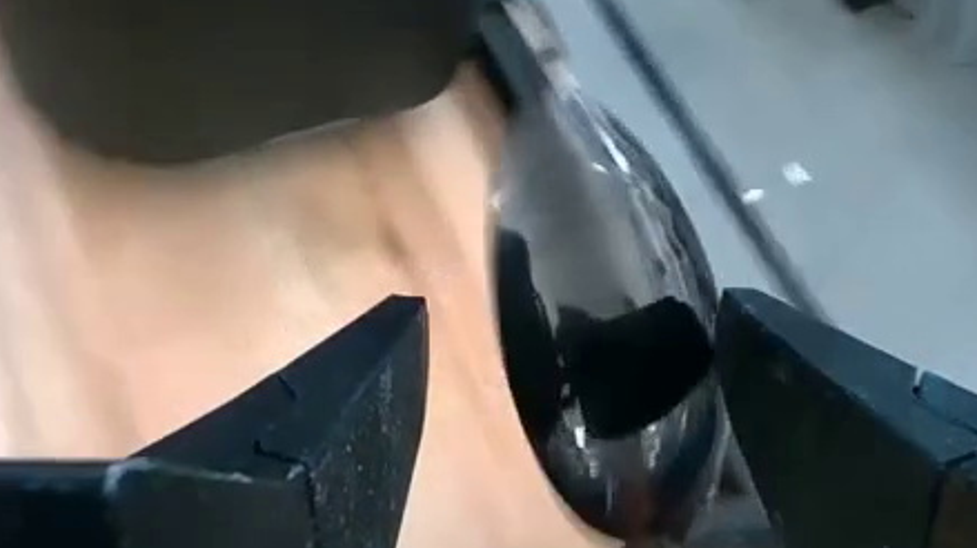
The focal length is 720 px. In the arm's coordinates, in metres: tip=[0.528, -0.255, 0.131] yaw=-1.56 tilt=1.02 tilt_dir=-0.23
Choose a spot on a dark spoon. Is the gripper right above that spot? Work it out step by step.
Dark spoon: at (602, 335)
Going straight down, the gripper lands at: (581, 308)
Gap right in the image ≈ 0.002 m
Gap up in the image ≈ -0.006 m
Image right, in the arm's axes = (cos(yaw), sin(yaw)) = (cos(-1.56), sin(-1.56)) = (0.011, -1.000)
Image up, in the arm's axes = (-sin(yaw), cos(yaw)) = (1.000, 0.011)
Move = gap right × image right + gap up × image up = 0.002 × (0.011, -1.000) + (-0.006) × (1.000, 0.011) = (-0.006, -0.002) m
Goal = tip + move = (0.528, -0.255) + (-0.006, -0.002) = (0.522, -0.257) m
Distance to move = √((-0.006)² + (-0.002)²) = 0.006 m
Lined up (within 0.02 m)? 0.006 < 0.02, so yes
